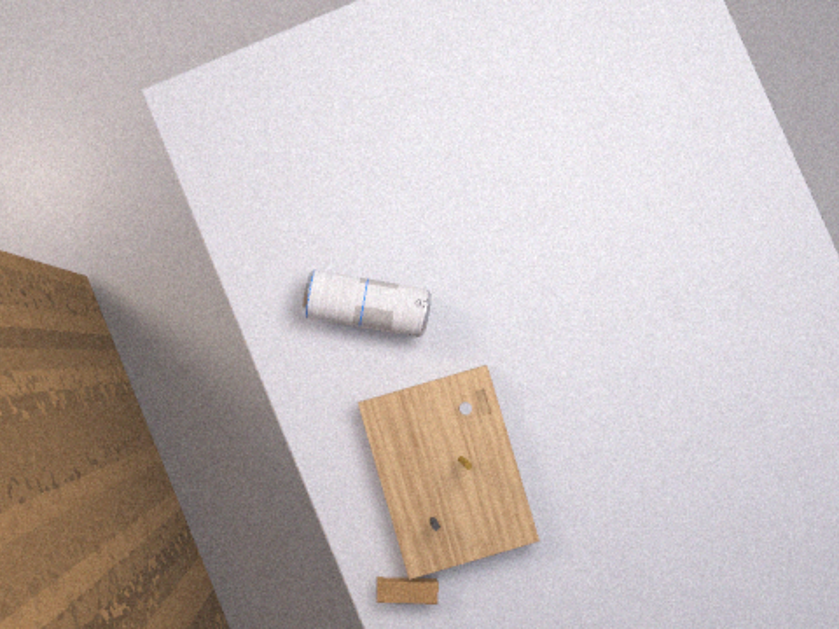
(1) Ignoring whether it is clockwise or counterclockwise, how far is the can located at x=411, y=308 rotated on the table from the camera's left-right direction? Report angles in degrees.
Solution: Approx. 10°
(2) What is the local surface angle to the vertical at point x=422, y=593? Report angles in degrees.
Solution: Approx. 89°
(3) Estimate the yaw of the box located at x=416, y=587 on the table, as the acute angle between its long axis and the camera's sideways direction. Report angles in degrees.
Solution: Approx. 1°
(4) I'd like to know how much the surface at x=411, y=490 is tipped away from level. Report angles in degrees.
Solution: Approx. 0°
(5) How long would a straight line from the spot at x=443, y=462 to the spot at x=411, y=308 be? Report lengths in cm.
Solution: Approx. 17.0 centimeters
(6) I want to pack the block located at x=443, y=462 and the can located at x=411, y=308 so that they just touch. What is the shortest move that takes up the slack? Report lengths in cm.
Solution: Approx. 5.0 centimeters
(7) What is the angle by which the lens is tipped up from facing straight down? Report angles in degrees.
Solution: Approx. 5°
